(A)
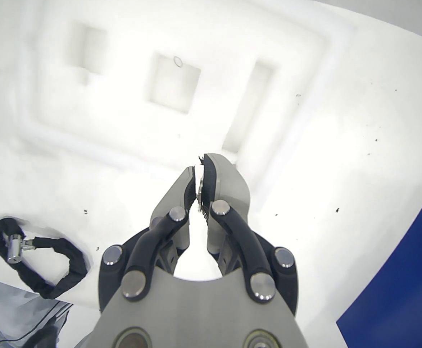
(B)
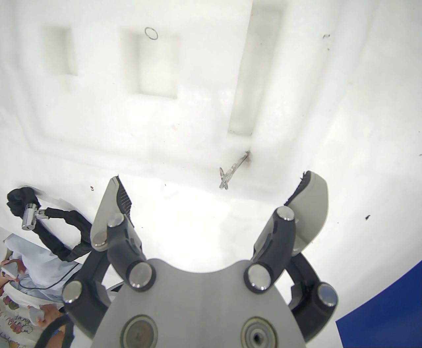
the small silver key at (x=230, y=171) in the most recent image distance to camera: 15cm
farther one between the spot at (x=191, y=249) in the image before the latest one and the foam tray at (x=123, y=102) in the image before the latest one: the spot at (x=191, y=249) in the image before the latest one
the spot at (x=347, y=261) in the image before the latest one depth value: 30cm
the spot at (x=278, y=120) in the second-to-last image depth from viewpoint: 18cm
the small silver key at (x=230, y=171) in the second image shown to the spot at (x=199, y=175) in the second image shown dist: 6cm
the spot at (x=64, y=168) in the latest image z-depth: 25cm
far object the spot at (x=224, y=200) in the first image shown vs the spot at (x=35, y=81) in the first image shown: the spot at (x=35, y=81) in the first image shown
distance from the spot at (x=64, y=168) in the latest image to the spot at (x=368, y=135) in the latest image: 40cm
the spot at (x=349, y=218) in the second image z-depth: 19cm
